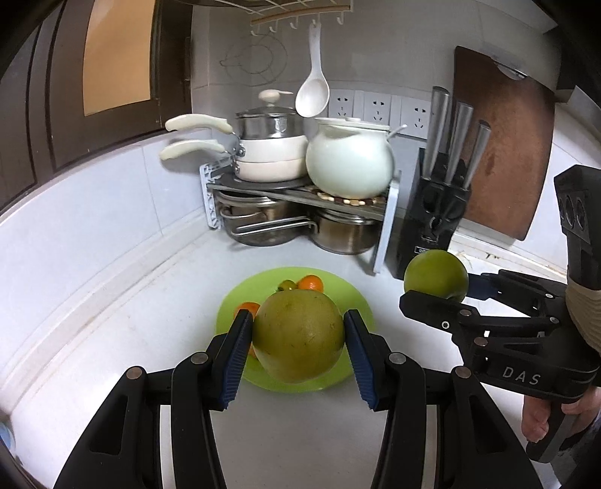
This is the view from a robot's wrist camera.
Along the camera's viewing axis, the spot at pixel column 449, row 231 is 328 mm out.
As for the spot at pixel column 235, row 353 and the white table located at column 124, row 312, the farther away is the white table located at column 124, row 312.
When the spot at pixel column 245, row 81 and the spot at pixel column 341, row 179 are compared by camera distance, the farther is the spot at pixel column 245, row 81.
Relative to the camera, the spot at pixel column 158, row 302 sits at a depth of 346 mm.
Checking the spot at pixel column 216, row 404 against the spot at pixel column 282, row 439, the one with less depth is the spot at pixel column 216, row 404.
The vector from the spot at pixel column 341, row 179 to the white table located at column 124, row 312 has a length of 435 mm.
